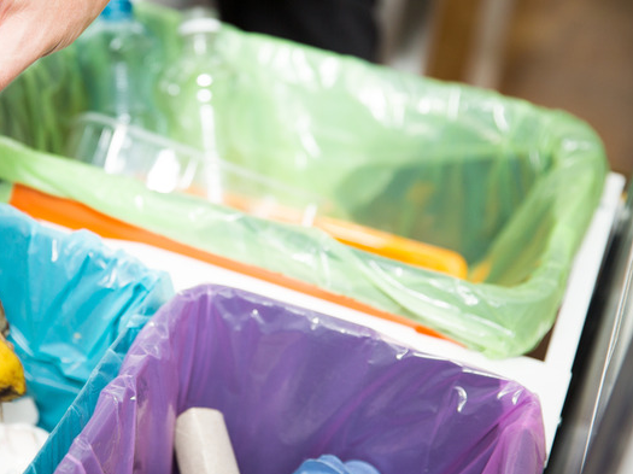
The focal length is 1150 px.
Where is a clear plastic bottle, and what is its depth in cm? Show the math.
Location: (199, 97)
Endpoints: (194, 10), (209, 198)
Size in the image = sqrt((209 - 194)^2 + (198 - 10)^2) = 189 px
Physical size ≈ 16.2 cm
Distance = focal length * physical size / size in the image = 1150 * 16.2 / 189 = 98.6 cm
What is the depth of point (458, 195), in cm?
95.8
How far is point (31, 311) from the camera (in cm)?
70.7
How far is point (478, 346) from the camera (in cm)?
68.5
